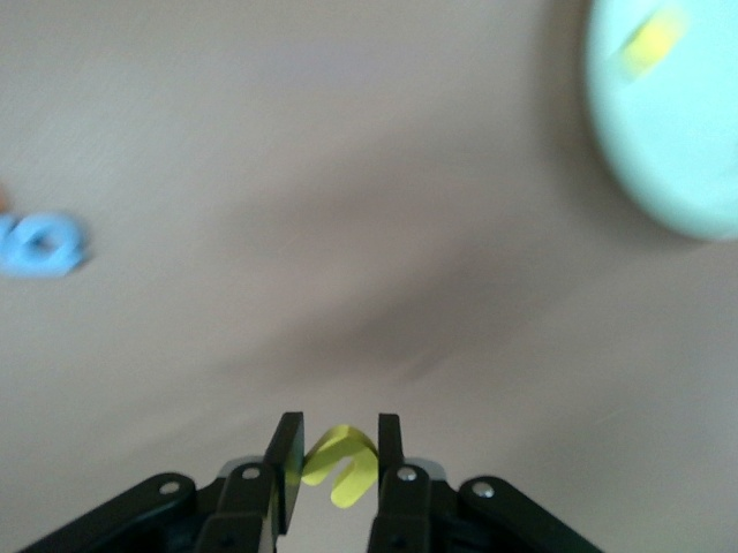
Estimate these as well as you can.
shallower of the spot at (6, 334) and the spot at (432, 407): spot at (6, 334)
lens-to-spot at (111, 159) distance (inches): 7.8
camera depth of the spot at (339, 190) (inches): 8.7
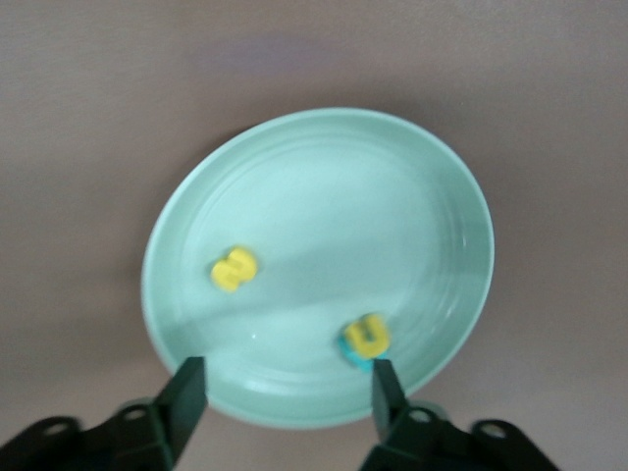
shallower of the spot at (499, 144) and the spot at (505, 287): spot at (499, 144)
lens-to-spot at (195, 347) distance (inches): 8.8
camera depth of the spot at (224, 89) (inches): 7.5
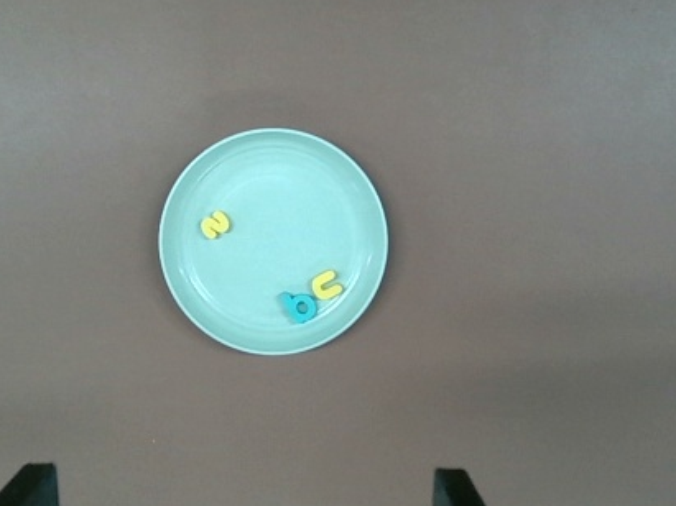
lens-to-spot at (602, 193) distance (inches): 23.2
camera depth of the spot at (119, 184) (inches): 22.2
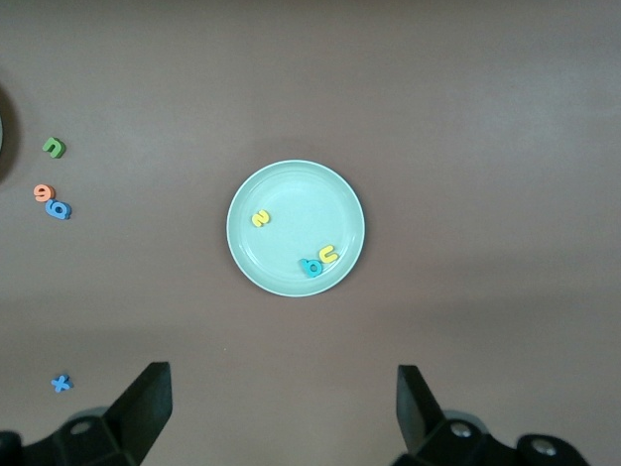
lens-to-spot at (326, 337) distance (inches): 23.7
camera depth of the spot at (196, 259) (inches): 23.2
